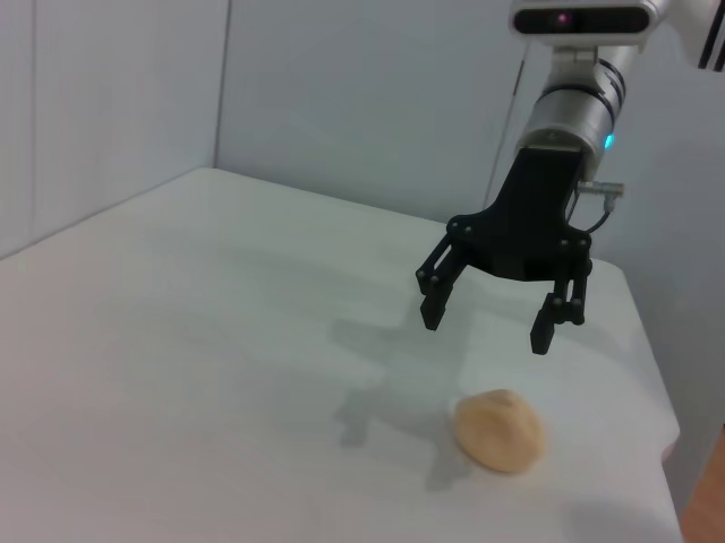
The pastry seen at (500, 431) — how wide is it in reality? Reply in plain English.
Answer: Somewhere near 5.9 cm.
